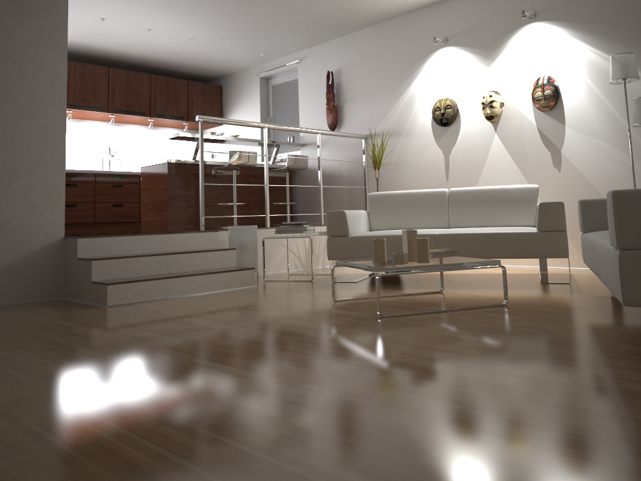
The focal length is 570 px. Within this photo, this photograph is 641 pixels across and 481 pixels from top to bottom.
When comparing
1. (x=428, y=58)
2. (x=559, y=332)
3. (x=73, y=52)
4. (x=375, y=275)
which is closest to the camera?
(x=559, y=332)

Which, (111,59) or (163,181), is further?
(111,59)

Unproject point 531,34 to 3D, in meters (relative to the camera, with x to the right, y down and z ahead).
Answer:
(2.00, -1.94, 5.16)

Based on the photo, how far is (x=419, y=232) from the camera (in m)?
4.37

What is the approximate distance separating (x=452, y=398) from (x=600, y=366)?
62 centimetres

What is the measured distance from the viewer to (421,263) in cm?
320

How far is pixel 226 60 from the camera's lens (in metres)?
7.78

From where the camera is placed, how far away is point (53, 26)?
4170 mm

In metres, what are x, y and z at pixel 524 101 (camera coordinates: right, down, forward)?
(1.94, -1.31, 5.27)

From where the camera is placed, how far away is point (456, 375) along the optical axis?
1.92 m

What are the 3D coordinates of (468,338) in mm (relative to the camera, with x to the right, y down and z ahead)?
(617, 399, 2457)

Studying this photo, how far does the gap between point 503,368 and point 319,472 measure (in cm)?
95

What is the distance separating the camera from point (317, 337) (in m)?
2.58

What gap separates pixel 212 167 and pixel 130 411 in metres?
5.25

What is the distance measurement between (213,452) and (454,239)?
10.3 ft

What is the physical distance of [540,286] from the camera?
402 centimetres

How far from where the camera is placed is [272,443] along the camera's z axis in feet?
4.63

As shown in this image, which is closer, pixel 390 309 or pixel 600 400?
pixel 600 400

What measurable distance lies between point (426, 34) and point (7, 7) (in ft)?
13.3

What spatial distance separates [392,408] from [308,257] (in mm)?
4441

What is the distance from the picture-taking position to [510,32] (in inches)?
209

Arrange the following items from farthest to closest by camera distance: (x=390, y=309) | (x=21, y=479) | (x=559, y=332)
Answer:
(x=390, y=309) → (x=559, y=332) → (x=21, y=479)

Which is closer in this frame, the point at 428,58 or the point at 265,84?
the point at 428,58
